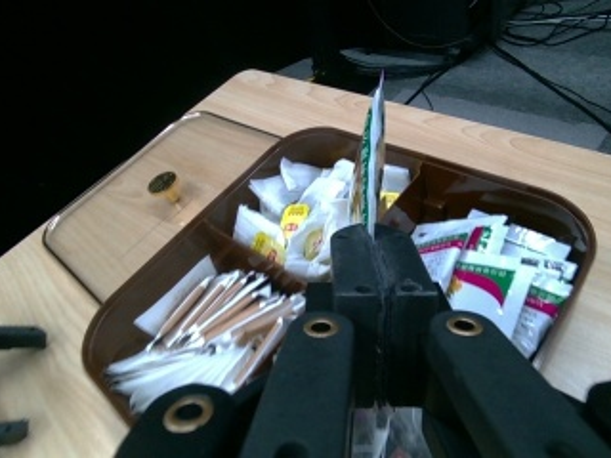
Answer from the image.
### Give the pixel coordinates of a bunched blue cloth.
Not visible.

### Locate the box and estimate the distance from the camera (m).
(560, 216), 0.243 meters

